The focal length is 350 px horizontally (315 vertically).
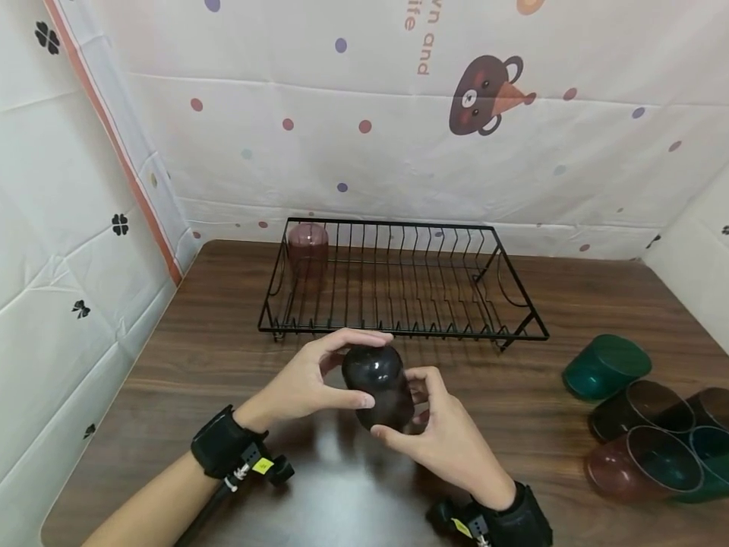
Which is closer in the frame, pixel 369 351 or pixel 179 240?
pixel 369 351

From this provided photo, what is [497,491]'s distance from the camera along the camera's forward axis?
34.9cm

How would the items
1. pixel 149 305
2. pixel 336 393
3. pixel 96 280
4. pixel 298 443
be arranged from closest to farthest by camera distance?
pixel 336 393
pixel 298 443
pixel 96 280
pixel 149 305

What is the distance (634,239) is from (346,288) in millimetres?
632

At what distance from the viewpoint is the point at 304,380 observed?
1.239 ft

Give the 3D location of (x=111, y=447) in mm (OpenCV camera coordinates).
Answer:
(-331, 253, 446)

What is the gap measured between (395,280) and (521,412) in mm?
303

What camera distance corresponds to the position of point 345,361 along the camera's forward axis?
1.312 feet

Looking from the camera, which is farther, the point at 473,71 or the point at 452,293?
the point at 452,293

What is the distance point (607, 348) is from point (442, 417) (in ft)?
0.966

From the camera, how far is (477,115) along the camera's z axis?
0.541 metres

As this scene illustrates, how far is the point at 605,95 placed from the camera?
53.8 cm

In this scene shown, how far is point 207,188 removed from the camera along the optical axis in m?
0.654

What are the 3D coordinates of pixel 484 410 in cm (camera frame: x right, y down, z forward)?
(17.6, 22.4, 52.9)

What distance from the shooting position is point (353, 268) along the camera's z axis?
27.17 inches

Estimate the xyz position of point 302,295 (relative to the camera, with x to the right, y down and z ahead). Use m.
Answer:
(-0.113, 0.043, 0.629)

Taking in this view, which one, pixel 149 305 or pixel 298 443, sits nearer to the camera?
pixel 298 443

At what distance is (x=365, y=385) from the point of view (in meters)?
0.386

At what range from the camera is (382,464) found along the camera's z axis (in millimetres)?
463

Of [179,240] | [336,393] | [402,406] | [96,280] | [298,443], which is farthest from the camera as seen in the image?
[179,240]

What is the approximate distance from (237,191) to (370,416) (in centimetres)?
50.1

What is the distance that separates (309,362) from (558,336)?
49.8 centimetres

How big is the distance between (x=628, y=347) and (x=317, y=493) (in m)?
0.468
